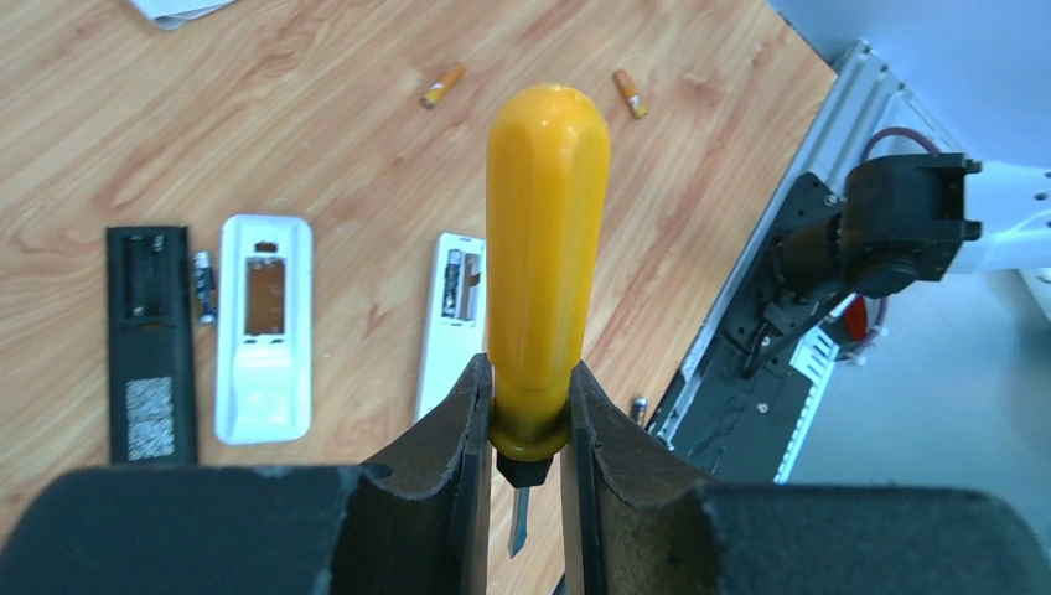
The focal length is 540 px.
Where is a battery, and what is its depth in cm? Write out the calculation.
Position in the image: (202, 260)
Endpoints: (202, 251), (208, 323)
Span in the image = √((208 - 202)² + (323 - 251)²) = 72 px
Actual span ≈ 4.2 cm
Depth = focal length × actual span / span in the image = 540 × 4.2 / 72 = 31.5 cm
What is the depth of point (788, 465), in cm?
43.6
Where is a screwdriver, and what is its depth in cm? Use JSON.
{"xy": [549, 133], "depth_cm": 6.8}
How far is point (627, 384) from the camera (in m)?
0.403
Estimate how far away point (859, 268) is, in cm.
37.4
